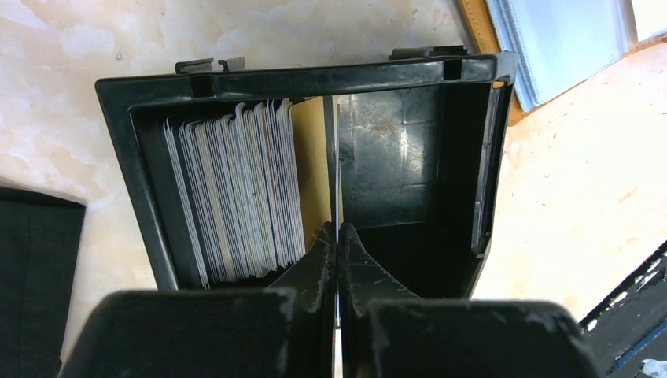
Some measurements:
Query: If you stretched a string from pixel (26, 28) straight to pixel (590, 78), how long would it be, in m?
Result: That's roughly 0.318 m.
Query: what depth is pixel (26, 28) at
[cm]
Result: It's about 16.8 cm away.
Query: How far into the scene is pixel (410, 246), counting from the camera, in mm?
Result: Roughly 214 mm from the viewpoint.
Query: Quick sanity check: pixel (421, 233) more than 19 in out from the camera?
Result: no
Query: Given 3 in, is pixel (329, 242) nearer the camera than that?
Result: no
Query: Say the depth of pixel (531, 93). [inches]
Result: It's 7.9 in away.
